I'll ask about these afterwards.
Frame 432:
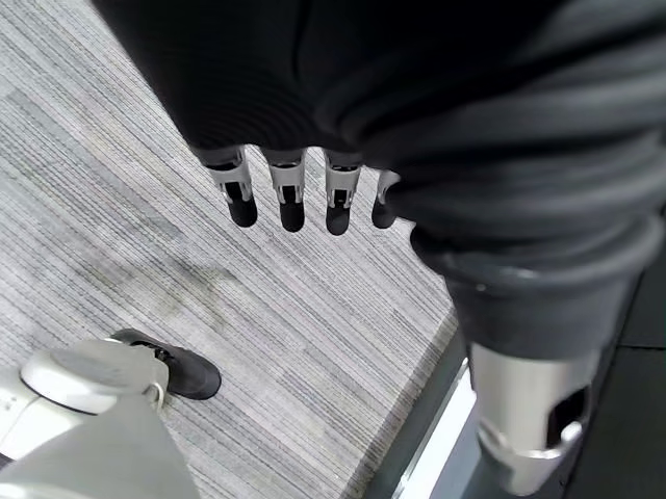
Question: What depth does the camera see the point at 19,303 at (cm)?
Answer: Roughly 44.9 centimetres.

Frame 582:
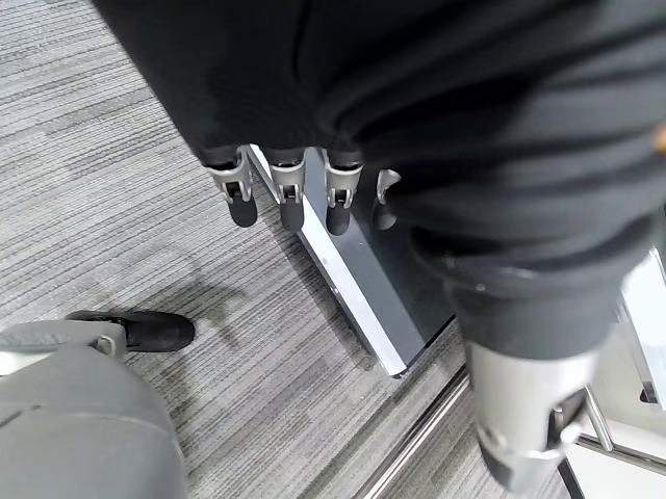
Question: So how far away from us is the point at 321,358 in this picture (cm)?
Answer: Roughly 66.7 centimetres from the viewpoint.

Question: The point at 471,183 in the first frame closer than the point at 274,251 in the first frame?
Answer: Yes

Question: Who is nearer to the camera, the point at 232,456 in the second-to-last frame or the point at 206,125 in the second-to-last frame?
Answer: The point at 206,125 in the second-to-last frame is closer to the camera.

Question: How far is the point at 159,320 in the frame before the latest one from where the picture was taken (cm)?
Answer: Roughly 51.2 centimetres from the viewpoint.

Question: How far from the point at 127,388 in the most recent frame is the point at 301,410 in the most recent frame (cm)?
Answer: Roughly 47.4 centimetres.

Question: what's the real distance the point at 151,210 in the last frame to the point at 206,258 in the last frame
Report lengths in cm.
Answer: Looks like 11.5 centimetres.

